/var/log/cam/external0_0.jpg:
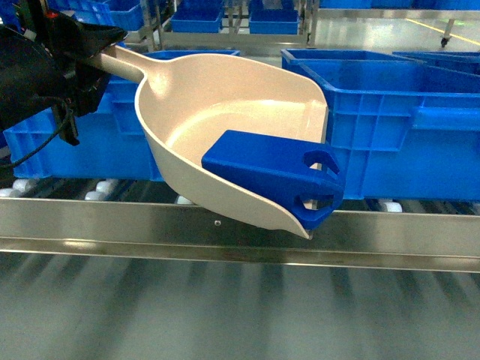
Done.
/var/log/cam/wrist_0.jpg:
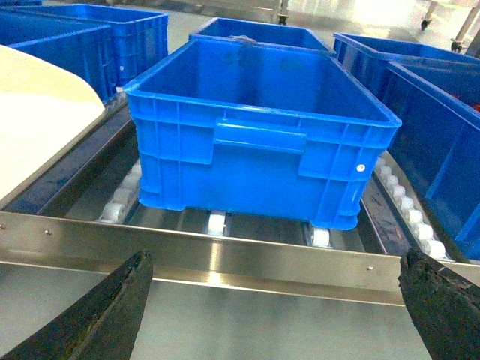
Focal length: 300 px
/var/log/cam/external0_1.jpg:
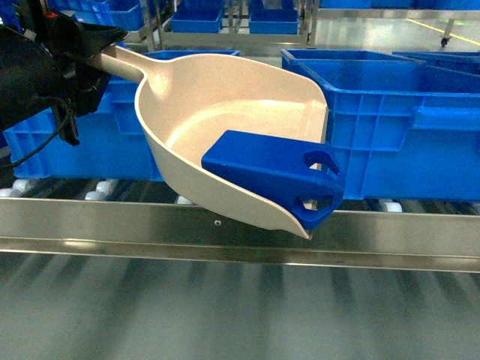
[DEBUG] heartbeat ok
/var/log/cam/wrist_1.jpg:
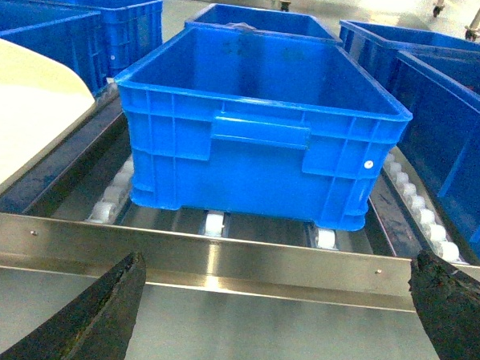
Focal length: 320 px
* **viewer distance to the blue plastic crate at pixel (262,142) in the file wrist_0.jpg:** 33.4 cm
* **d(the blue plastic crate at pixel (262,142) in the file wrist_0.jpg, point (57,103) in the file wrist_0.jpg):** 21.3 cm
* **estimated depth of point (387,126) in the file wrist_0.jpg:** 32.7 cm
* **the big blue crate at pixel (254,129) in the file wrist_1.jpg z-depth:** 33.1 cm
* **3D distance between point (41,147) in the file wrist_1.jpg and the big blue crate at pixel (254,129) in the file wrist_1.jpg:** 19.4 cm
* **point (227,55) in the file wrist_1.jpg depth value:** 72.5 cm
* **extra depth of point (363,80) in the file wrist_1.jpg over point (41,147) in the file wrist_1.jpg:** 22.3 cm
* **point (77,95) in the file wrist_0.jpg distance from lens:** 29.8 cm
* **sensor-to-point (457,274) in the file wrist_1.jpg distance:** 8.1 cm
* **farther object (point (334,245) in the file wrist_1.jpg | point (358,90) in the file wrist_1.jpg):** point (358,90) in the file wrist_1.jpg
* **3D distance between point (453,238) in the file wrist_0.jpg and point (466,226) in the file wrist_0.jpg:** 4.0 cm
